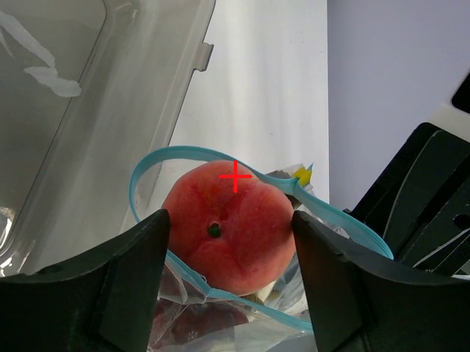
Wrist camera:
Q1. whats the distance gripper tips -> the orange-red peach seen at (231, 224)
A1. Roughly 10 mm.

